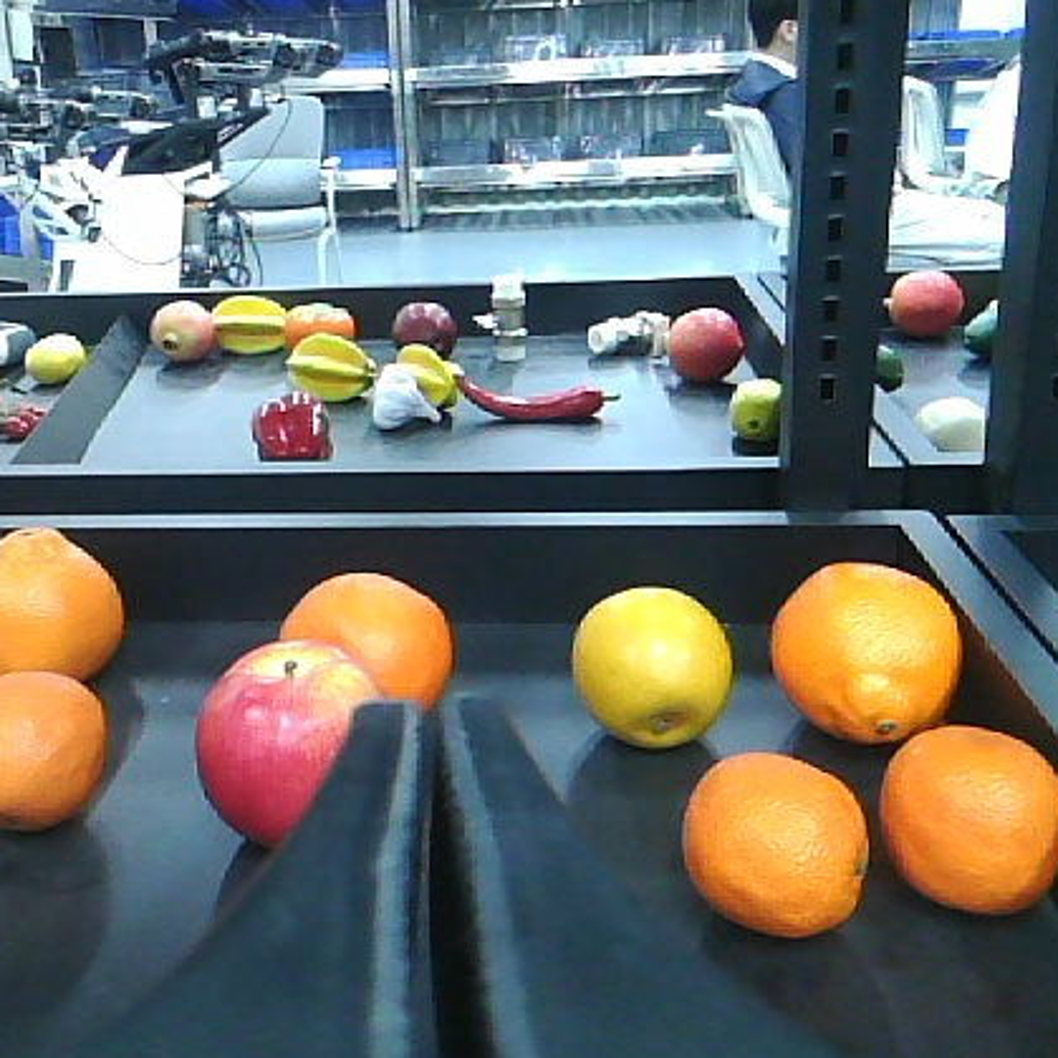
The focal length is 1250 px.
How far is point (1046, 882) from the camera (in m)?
0.512
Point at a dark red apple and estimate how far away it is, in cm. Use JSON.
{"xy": [708, 339], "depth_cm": 128.9}
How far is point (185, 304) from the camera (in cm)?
152.5
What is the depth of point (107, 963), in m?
0.528
